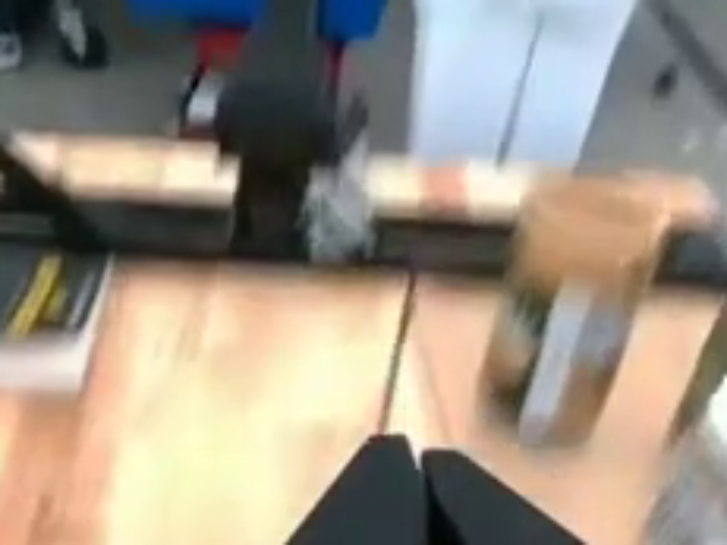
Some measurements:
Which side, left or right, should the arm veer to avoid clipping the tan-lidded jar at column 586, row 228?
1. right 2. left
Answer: 2. left
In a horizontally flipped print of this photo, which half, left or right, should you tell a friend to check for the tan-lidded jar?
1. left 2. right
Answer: 1. left
